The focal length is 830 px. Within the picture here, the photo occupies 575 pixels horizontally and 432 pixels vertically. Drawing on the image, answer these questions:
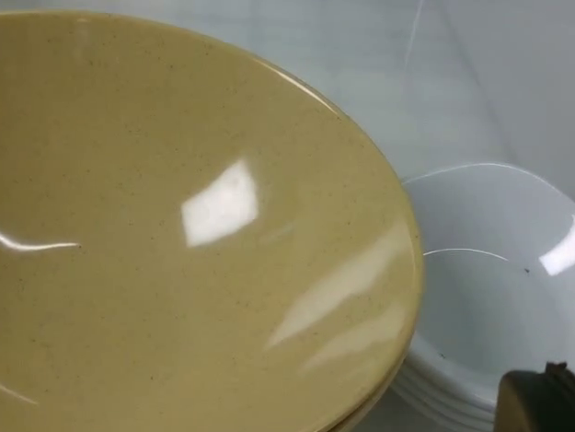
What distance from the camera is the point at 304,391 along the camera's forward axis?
0.265m

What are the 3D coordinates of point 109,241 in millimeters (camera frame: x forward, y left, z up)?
(351, 76, -11)

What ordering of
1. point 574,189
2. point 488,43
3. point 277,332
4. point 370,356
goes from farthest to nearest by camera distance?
point 488,43, point 574,189, point 277,332, point 370,356

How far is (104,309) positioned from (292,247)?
8.0 centimetres

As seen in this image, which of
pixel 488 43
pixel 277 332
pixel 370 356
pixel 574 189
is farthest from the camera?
pixel 488 43

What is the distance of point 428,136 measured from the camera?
0.499 metres

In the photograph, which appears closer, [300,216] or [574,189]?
[300,216]

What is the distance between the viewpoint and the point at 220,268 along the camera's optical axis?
34.3 centimetres

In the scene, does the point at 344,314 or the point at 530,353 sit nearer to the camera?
the point at 344,314

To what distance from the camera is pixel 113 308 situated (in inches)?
13.18

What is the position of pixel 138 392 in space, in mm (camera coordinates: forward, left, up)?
(307, 55, -66)

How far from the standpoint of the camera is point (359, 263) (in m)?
0.303

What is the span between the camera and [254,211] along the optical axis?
1.145ft

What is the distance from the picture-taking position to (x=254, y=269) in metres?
0.336

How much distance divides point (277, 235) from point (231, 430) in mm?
93

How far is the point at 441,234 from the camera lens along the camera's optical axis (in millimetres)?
397

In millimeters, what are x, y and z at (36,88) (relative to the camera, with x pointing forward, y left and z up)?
(341, 104, 53)

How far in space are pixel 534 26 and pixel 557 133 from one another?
71 millimetres

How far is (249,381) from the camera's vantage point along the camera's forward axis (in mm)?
296

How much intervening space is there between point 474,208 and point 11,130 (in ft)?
0.700

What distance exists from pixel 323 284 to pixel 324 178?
0.049 metres

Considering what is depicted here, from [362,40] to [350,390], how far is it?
14.36 inches

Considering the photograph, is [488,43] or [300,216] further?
[488,43]
